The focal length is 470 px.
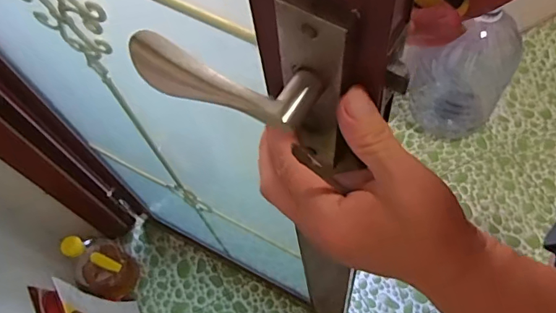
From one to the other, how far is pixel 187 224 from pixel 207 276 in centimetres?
15.2

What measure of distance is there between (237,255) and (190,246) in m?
0.133

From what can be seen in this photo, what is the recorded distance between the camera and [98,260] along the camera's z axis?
107.4cm

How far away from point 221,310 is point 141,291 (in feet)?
0.711

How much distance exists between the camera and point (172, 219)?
1278 millimetres

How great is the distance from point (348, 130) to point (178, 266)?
105.3 cm

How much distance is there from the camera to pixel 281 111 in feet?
0.839

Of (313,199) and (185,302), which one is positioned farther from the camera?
(185,302)

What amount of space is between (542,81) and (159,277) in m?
1.242

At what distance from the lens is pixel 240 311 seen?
1.159m

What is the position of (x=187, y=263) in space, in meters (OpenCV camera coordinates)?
(-0.234, 0.284, 1.227)

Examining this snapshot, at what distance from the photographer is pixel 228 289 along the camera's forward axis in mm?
1186

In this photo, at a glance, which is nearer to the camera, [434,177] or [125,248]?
[434,177]

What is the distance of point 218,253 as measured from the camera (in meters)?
1.229

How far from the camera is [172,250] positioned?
1.252m

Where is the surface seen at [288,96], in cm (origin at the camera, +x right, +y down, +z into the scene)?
(0.6, -3.2, 25.9)

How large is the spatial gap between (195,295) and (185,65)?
100.3 centimetres

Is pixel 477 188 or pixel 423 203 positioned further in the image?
pixel 477 188

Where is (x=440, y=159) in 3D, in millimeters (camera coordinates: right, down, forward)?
(467, 11, 1308)

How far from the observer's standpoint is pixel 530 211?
1.179m

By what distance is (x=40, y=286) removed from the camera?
3.046 ft
